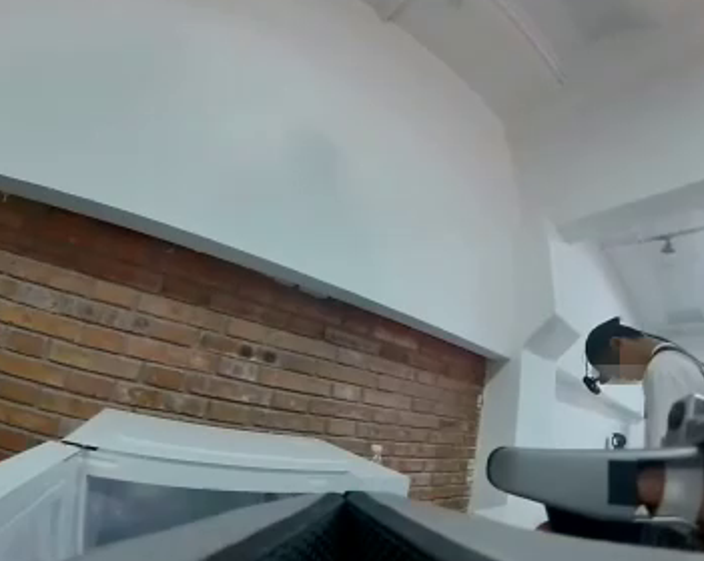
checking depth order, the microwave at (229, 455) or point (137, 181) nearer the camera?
The microwave at (229, 455)
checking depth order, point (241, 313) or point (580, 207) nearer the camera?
Point (241, 313)
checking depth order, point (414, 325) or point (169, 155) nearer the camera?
Point (169, 155)
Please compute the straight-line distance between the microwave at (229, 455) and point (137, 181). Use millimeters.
672 mm
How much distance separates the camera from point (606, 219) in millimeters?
1341 mm
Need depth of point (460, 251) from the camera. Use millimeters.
1248 mm
